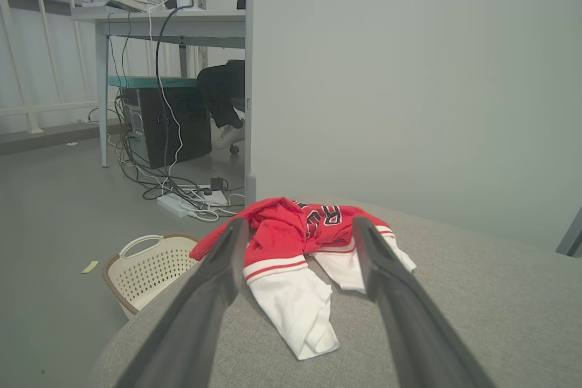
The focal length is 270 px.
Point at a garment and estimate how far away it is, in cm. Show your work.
Pixel: (221, 78)
Endpoints: (220, 66), (220, 126)
Size in the image = 126 - 66 = 60 px
Physical size ≈ 40.2 cm
Depth = focal length × physical size / size in the image = 270 × 40.2 / 60 = 180.9 cm
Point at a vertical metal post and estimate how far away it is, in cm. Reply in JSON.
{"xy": [20, 68], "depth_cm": 154.4}
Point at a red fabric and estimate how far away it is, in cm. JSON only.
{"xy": [288, 236], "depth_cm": 34.0}
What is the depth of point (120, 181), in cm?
142.3
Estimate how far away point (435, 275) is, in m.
0.34
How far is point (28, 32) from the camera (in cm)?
151.8
